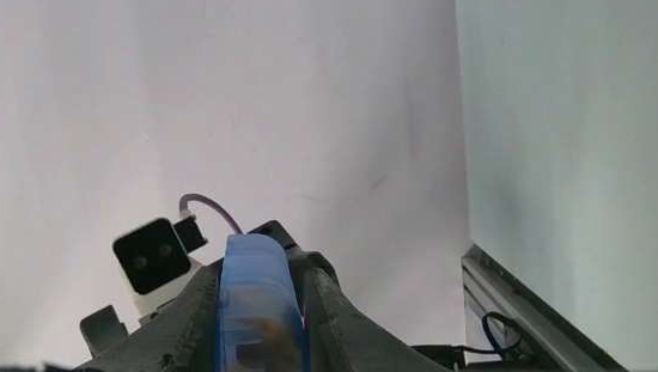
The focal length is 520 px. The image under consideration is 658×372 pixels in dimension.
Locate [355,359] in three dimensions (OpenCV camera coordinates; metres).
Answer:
(0.004, 0.028, 0.082)

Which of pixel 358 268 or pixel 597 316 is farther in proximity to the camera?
pixel 358 268

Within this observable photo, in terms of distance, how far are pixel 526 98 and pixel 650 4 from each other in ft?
0.611

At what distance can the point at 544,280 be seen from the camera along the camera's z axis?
0.478 meters

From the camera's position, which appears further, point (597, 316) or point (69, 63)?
point (69, 63)

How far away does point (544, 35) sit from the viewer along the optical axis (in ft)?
1.418

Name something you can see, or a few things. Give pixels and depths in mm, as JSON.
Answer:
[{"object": "pill box", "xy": [263, 351], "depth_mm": 127}]

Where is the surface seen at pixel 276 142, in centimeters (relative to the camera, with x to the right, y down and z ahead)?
(-7.8, -6.2, 75.3)

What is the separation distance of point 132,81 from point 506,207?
0.537 meters

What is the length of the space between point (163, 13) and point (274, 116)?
0.216 metres

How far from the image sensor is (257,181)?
0.761 metres

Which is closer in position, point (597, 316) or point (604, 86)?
point (604, 86)

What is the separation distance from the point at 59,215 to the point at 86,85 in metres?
0.209

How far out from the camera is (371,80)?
0.742 m

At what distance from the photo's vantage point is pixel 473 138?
2.186 ft

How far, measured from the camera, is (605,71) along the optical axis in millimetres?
349

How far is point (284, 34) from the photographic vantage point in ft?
2.408

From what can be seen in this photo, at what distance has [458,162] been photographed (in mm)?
757
